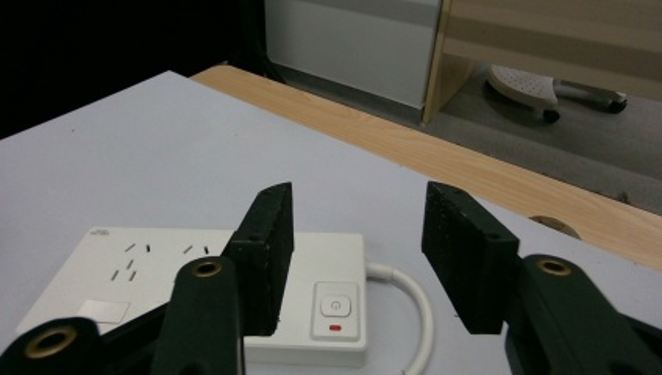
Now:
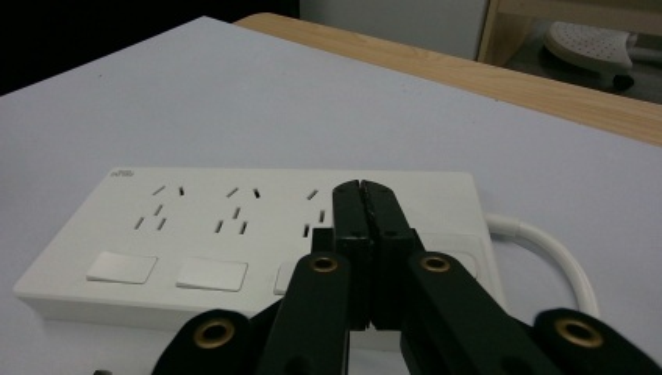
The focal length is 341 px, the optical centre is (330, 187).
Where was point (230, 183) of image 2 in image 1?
[186, 242]
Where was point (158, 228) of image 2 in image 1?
[130, 280]
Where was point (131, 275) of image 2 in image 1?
[110, 317]
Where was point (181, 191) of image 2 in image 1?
[148, 248]
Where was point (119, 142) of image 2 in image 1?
[93, 198]
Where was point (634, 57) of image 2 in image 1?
[561, 93]
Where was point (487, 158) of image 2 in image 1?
[385, 216]
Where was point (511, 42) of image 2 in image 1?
[457, 77]
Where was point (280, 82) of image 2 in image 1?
[233, 142]
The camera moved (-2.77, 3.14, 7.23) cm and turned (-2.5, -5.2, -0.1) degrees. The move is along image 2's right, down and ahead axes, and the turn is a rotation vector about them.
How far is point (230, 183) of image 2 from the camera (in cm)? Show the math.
Same point in image 1: (186, 242)
Lens distortion: small
With the camera's turn undone = (186, 242) rotated by (2.5, 5.2, 0.1) degrees = (222, 225)
Parallax in y = 225 − 183 = 42 px
Pixels from centre = 225 − 187 = 38 px
Depth = (focal length × move down − pixels from centre × move ahead) ÷ parallax = (341 × 3.14 − 38 × 7.23) ÷ 42 = (1070.74 − 274.74) ÷ 42 = 796 ÷ 42 = 19.0 cm
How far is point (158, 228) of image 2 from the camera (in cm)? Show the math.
Same point in image 1: (130, 280)
Lens distortion: small
With the camera's turn undone = (130, 280) rotated by (2.5, 5.2, 0.1) degrees = (171, 260)
Parallax in y = 260 − 228 = 32 px
Pixels from centre = 260 − 187 = 73 px
Depth = (focal length × move down − pixels from centre × move ahead) ÷ parallax = (341 × 3.14 − 73 × 7.23) ÷ 32 = (1070.74 − 527.79) ÷ 32 = 542.95 ÷ 32 = 17.0 cm
